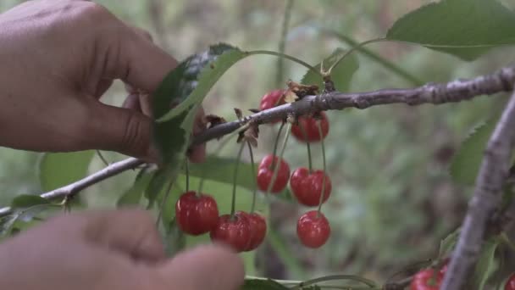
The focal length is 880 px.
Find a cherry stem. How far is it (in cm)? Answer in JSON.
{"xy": [324, 168], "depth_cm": 45.9}
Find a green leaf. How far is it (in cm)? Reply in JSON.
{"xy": [185, 112], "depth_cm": 45.1}
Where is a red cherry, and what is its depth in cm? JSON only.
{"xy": [196, 213], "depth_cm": 46.1}
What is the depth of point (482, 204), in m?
0.306
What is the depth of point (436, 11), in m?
0.432
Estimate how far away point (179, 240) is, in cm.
50.0
